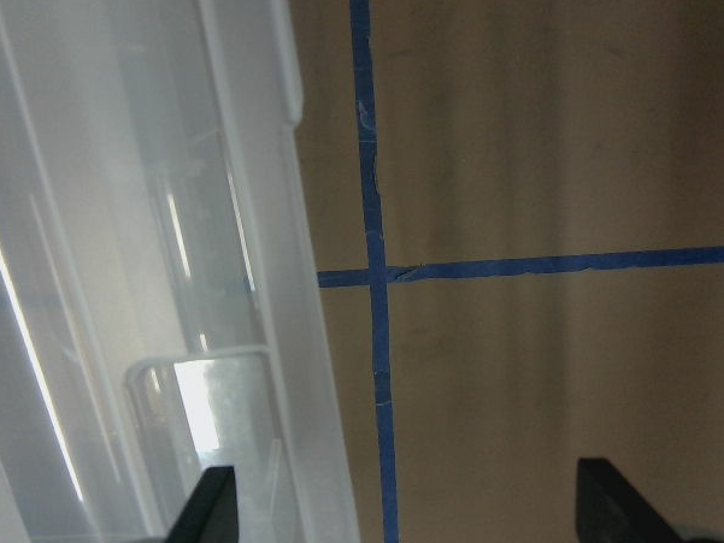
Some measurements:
camera-to-spot at pixel (601, 310) distance: 33.2 centimetres
the spot at pixel (671, 74) observed depth: 29.1 centimetres
the spot at pixel (561, 159) camera depth: 30.5 centimetres
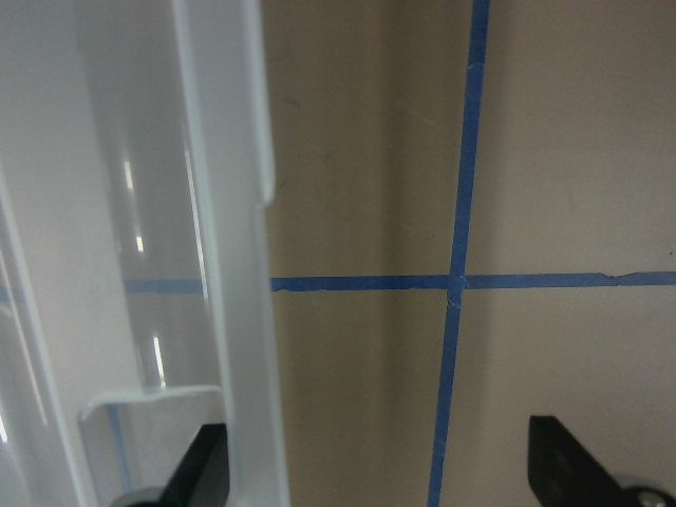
camera-to-spot at pixel (452, 490) distance: 38.8 centimetres
the spot at pixel (651, 90) observed depth: 29.7 centimetres
the spot at pixel (368, 145) camera depth: 29.4 centimetres
